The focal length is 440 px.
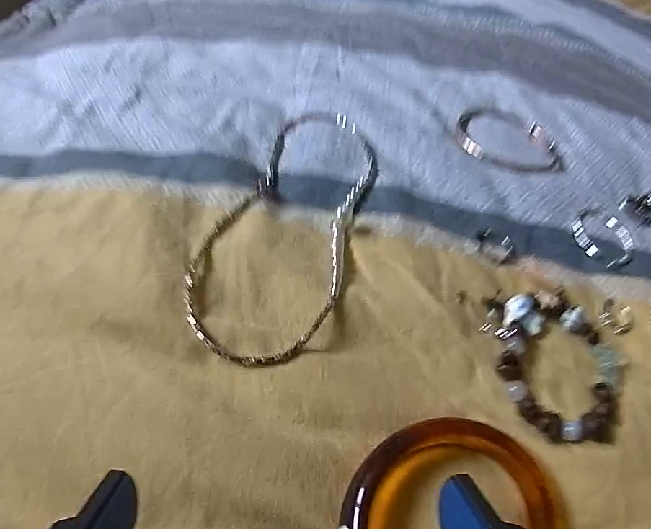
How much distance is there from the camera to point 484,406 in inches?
5.79

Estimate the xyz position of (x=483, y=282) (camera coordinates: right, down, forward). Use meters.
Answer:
(0.068, 0.006, 0.183)

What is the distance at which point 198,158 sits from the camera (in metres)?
0.219

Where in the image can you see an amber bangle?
(430, 465)

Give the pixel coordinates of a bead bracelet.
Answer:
[554, 363]

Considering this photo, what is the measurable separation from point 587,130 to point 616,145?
2.6 centimetres

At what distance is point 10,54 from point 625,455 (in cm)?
59.3

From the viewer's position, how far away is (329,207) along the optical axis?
8.03 inches

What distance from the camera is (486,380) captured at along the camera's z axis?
0.153 metres

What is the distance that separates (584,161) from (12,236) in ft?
1.104

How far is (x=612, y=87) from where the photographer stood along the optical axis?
0.364 meters

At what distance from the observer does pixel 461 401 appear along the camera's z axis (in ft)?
0.485

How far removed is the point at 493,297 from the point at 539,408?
5.2 cm

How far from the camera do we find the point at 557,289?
18.7 cm

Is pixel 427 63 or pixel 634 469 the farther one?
pixel 427 63

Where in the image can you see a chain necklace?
[277, 242]

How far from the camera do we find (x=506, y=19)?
0.467 metres

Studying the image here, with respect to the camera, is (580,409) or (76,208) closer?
(580,409)

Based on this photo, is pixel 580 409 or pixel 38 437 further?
pixel 580 409

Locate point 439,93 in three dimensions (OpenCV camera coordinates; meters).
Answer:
(0.082, -0.125, 0.296)
